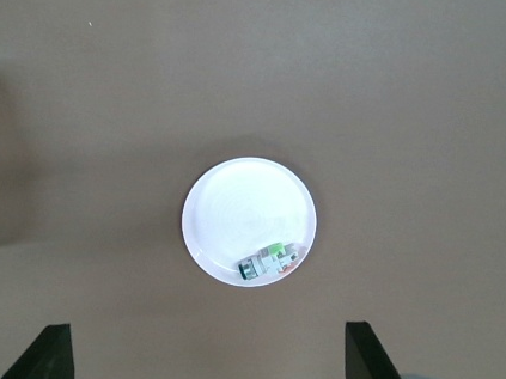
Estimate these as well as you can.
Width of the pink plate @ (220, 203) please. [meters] Around 0.185 meters.
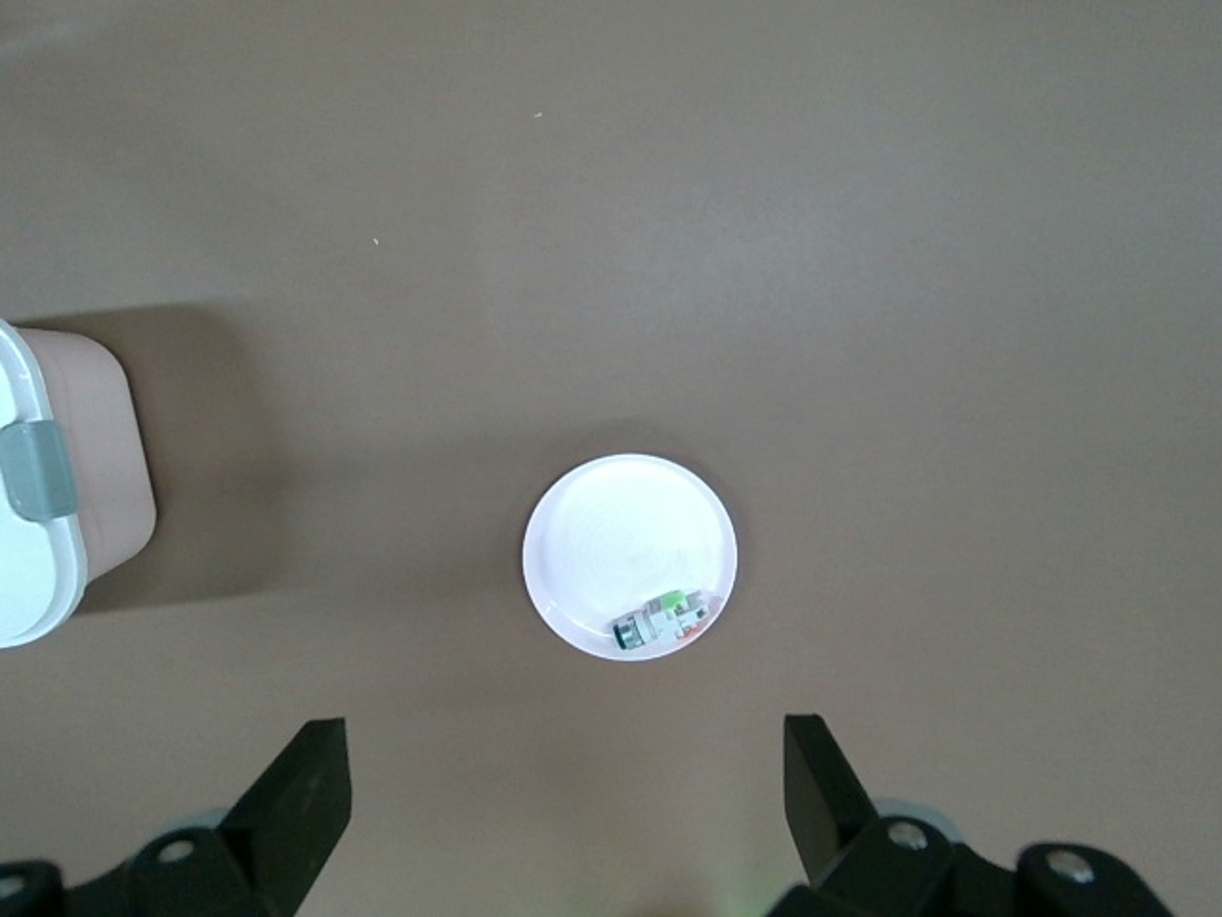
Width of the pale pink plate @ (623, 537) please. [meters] Around 0.186 meters.
